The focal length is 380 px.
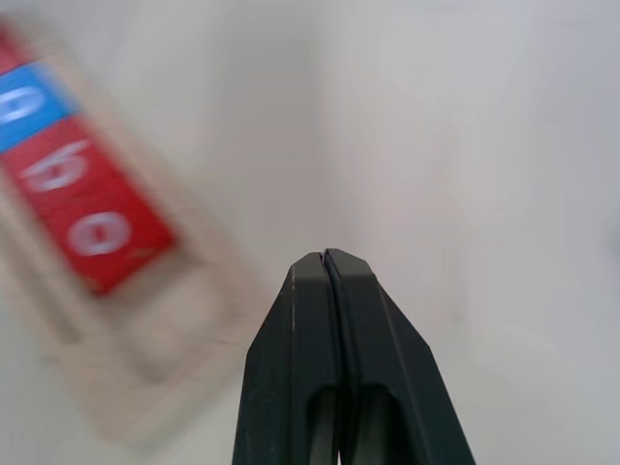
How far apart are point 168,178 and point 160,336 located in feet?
0.180

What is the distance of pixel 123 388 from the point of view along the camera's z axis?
0.361 feet

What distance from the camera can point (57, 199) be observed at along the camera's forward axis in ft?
0.430

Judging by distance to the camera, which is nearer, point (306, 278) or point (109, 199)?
point (306, 278)

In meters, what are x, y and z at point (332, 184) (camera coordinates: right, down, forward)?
(0.011, -0.019, 0.150)

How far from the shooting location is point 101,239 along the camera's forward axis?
126 mm

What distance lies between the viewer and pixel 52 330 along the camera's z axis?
0.116m

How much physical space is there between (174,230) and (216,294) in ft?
0.088

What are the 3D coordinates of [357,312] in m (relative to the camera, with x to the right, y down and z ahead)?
(0.009, 0.014, 0.068)

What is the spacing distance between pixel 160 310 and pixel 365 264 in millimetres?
71

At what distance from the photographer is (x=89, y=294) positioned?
0.121 metres

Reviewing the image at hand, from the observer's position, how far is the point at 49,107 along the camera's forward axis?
148 mm

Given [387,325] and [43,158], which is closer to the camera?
[387,325]

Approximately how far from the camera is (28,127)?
143 mm

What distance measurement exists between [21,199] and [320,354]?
0.414ft

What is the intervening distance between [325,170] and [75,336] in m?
0.103

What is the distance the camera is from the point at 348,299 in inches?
2.76

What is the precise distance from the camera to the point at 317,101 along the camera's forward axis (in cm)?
16.8

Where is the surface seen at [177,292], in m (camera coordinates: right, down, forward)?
(-0.040, 0.019, 0.122)

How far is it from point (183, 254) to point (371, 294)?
7.6cm
